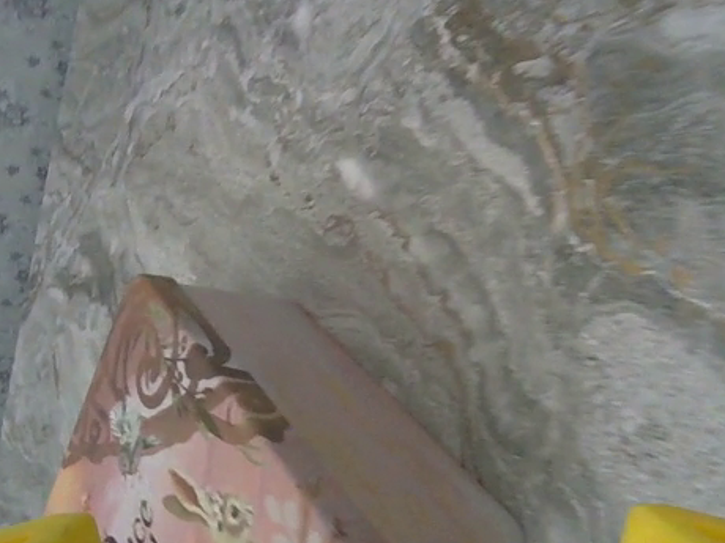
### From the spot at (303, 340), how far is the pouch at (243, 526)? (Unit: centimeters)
9.7 centimeters

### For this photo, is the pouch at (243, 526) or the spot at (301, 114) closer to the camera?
The pouch at (243, 526)

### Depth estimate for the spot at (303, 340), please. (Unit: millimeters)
273 millimeters

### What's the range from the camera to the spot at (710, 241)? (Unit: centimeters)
18.9 centimeters

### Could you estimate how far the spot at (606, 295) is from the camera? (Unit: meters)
0.209 meters

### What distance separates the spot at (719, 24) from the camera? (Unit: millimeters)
197 millimeters

